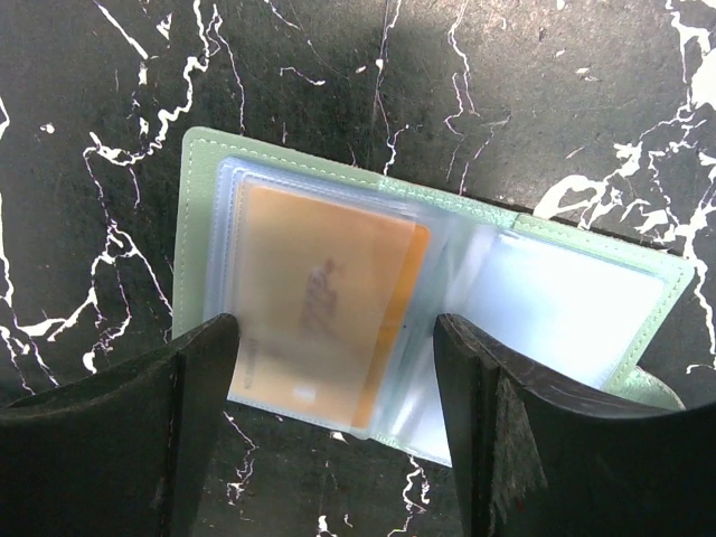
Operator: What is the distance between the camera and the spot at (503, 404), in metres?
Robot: 0.087 m.
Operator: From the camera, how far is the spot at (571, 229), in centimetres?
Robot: 13.5 cm.
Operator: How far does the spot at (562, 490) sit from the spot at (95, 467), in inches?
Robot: 2.7 in.
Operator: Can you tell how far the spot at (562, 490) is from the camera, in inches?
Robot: 2.6 in.
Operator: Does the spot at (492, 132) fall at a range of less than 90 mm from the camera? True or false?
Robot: False.
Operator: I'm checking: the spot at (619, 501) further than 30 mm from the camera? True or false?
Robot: True.
